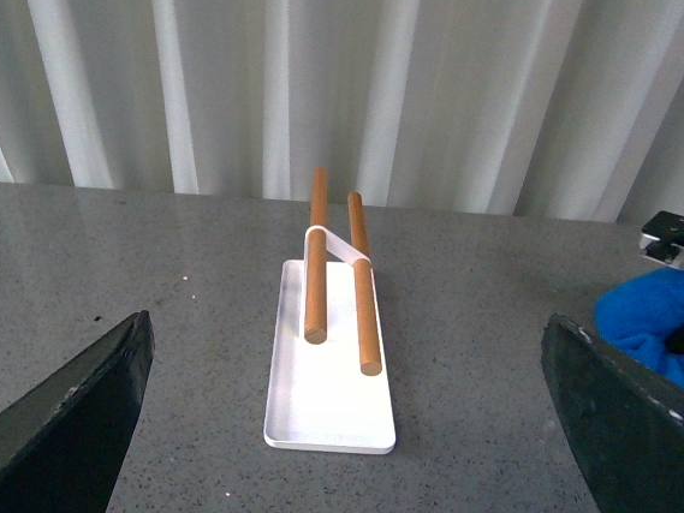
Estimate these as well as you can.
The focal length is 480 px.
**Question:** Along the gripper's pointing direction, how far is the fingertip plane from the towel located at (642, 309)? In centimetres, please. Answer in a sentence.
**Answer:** Along the tool axis, the towel sits beyond the tool tip by 26 centimetres.

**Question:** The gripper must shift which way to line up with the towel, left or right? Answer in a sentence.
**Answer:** With respect to the fingers, the towel is located on the right.

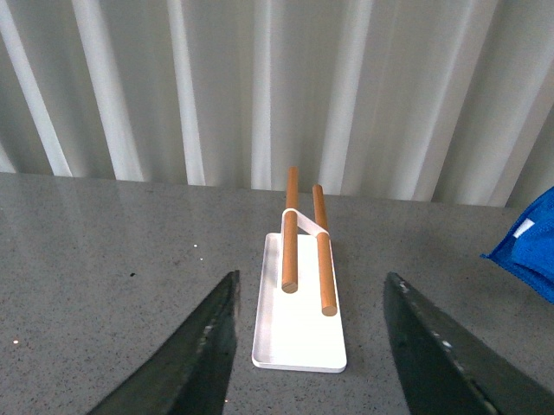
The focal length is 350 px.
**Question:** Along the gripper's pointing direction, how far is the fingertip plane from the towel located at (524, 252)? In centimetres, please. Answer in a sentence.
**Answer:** Along the tool axis, the towel sits beyond the tool tip by 21 centimetres.

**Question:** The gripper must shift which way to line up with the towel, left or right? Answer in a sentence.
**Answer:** With respect to the fingers, the towel is located on the right.

